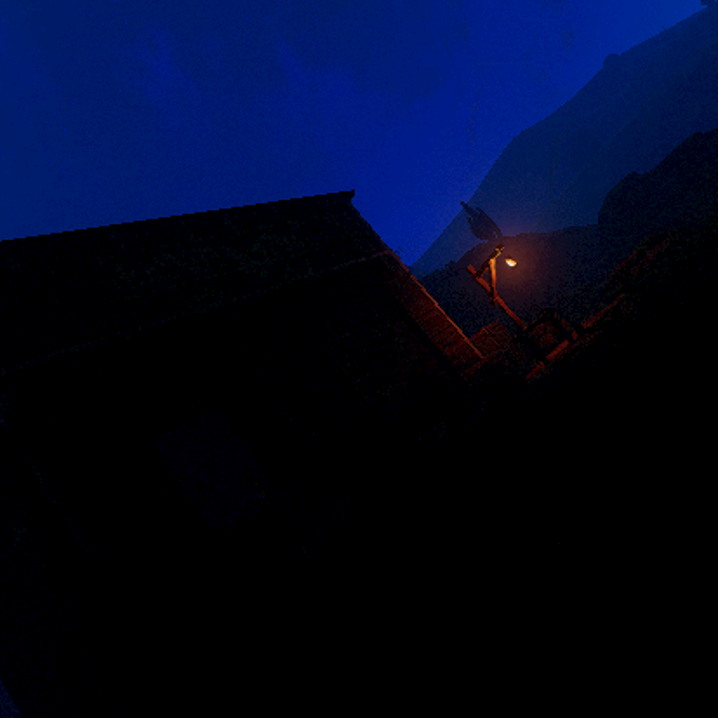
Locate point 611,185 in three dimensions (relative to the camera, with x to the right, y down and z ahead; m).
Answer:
(28.30, -19.65, 57.86)

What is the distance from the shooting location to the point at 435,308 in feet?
49.5

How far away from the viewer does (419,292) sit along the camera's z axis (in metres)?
15.1

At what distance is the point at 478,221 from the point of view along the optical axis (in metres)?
38.9

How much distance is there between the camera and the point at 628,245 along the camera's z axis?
2713 centimetres

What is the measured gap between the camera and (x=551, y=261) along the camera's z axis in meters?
32.9

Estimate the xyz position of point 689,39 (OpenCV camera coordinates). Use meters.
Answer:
(45.03, -43.76, 67.75)

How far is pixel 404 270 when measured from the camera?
1536 centimetres

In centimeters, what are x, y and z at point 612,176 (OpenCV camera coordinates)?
(2850, -2062, 5779)

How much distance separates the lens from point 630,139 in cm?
5648

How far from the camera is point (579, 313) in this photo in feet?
70.6

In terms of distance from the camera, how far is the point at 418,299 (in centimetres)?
1489
